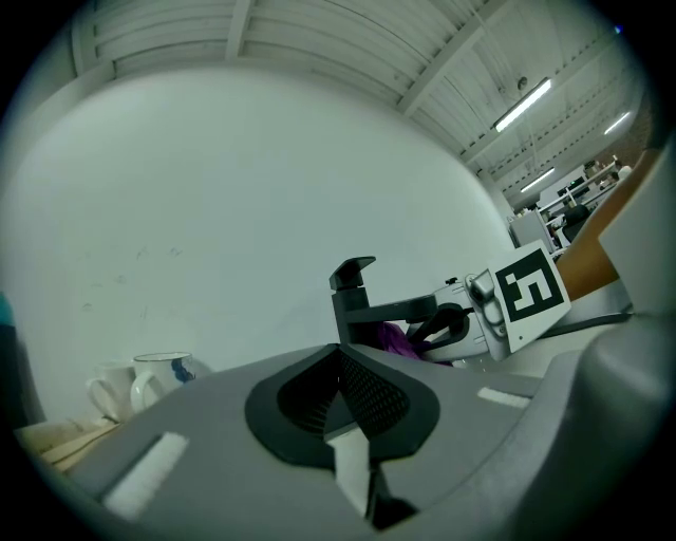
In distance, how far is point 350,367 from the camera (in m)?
0.091

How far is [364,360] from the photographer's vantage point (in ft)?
0.269

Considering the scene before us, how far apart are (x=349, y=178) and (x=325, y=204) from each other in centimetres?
15.0

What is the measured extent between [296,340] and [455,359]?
22.3cm

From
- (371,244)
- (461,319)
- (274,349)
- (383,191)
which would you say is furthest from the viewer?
(383,191)

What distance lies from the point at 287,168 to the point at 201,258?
288 mm

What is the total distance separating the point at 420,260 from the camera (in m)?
0.430

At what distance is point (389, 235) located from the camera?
409 mm

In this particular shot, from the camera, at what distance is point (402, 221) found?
1.505 feet

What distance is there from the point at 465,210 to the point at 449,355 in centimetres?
103.8

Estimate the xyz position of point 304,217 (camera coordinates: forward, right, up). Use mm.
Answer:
(322, -71, 107)

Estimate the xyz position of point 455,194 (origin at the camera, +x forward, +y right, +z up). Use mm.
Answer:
(821, 740, 462)

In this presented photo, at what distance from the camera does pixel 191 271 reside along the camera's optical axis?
0.201 m

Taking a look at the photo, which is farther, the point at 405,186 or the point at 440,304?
the point at 405,186

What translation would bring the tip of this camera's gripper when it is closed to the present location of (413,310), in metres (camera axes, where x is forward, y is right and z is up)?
(0.010, 0.053, 0.019)

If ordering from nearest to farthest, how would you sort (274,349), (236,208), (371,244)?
(274,349), (236,208), (371,244)

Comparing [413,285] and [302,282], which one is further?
[413,285]

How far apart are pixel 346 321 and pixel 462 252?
649mm

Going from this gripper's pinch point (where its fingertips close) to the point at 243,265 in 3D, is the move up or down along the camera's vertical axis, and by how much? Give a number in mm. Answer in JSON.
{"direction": "up", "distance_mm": 57}

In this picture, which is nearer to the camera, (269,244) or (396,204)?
(269,244)

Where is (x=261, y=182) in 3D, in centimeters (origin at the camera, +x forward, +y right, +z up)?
(30.7, -16.9, 18.9)

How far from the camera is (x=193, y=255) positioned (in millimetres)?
208

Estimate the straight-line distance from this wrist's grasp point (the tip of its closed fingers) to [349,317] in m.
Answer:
0.091

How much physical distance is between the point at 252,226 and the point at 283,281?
0.389 ft

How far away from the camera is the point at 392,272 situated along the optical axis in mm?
369

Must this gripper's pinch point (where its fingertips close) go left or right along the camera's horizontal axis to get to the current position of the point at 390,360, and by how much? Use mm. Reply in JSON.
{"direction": "right", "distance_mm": 21}

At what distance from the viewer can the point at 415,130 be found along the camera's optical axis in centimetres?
103.6
